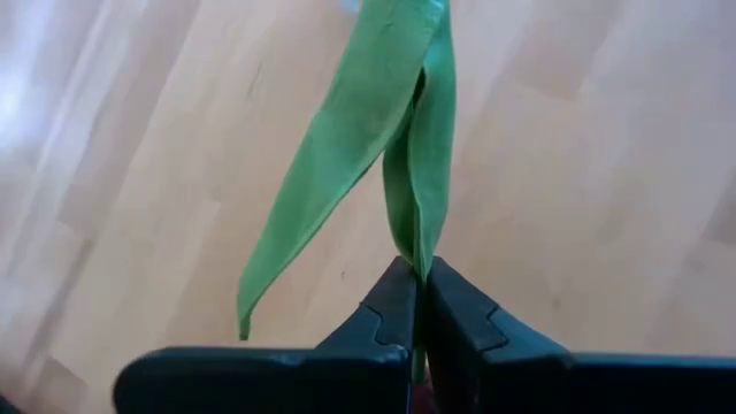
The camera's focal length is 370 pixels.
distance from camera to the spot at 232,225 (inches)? ~10.5 in
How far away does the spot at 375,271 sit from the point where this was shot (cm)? ~24.1 cm
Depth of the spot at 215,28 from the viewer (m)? ~0.276 m
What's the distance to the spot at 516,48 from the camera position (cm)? ~22.6 cm
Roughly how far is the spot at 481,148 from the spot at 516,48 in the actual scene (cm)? ~6.5 cm
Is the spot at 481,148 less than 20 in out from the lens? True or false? true
